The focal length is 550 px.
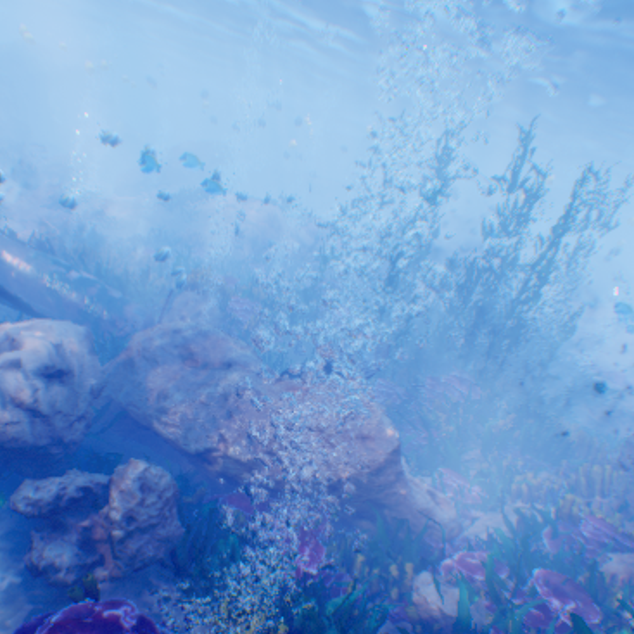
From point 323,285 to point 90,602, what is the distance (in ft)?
55.2

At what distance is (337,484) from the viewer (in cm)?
868

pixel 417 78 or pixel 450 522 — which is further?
pixel 417 78

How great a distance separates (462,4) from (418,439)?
18.1 meters

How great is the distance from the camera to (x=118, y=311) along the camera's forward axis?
1419 cm

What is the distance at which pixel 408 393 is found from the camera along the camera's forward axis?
15.4 m

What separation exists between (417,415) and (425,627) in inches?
313

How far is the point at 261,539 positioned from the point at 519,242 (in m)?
13.9

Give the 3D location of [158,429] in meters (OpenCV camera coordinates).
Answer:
(-2.84, 2.02, 9.39)

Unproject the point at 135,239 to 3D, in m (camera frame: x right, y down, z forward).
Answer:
(-8.69, -3.49, 26.39)

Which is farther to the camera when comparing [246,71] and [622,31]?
[246,71]

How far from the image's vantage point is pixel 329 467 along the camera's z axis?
28.1 ft

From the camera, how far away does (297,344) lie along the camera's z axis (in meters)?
17.3

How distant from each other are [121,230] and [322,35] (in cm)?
1659

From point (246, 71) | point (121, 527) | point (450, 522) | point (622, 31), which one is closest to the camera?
point (121, 527)

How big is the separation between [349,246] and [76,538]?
18022mm

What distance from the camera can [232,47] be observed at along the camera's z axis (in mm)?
46399

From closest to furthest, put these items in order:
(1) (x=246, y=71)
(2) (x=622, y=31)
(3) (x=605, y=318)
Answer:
(2) (x=622, y=31), (3) (x=605, y=318), (1) (x=246, y=71)

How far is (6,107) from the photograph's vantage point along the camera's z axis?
3572 cm

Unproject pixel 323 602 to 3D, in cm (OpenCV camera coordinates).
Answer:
(8, 358, 646)

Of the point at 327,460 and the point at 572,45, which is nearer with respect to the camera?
the point at 327,460

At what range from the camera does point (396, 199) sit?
5358 centimetres

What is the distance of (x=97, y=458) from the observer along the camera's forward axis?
8.22 meters
